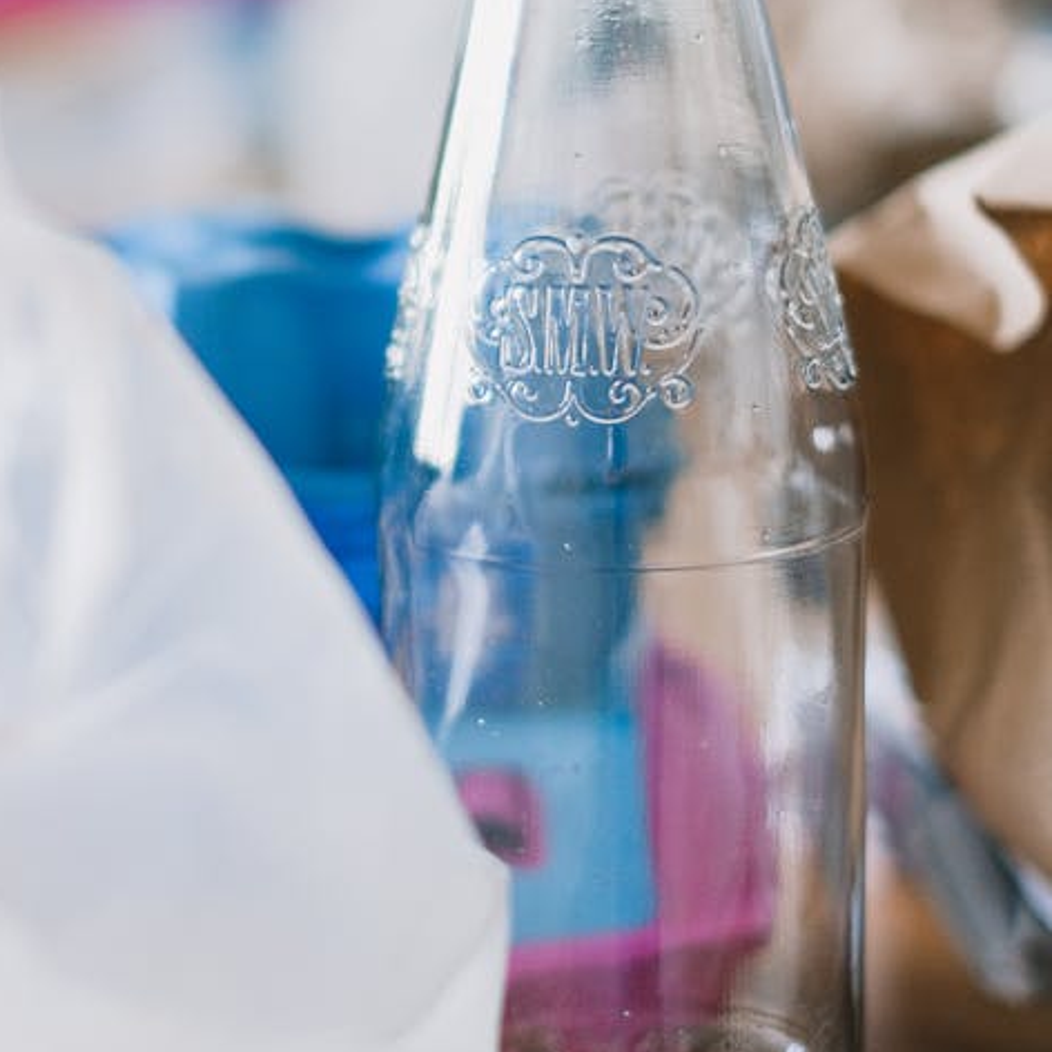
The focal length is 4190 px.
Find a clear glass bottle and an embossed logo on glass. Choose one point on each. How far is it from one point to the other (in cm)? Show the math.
Clear glass bottle: pixel (631, 556), depth ~ 56.6 cm
Embossed logo on glass: pixel (585, 330), depth ~ 56.1 cm
Difference across the image ~ 3.1 cm
Depth difference = 56.6 - 56.1 = 0.5 cm
Total distance = sqrt(difference across the image**2 + depth difference**2) = sqrt(3.1**2 + 0.5**2) = 3.1 cm
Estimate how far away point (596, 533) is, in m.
0.565
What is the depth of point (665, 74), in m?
0.564
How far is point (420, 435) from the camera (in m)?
0.576
